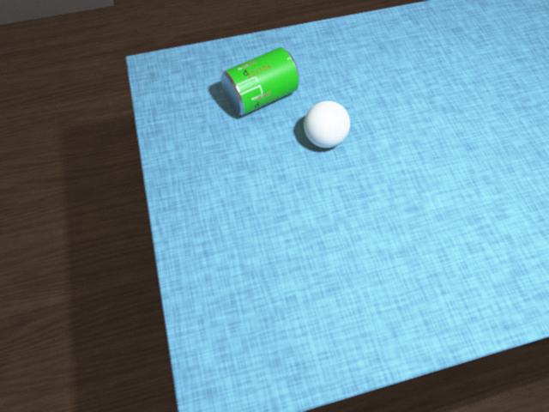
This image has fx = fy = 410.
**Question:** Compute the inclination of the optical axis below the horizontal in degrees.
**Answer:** 63

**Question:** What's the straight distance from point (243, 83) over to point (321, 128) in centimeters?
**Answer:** 14

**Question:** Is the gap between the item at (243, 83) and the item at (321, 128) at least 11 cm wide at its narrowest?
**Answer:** No

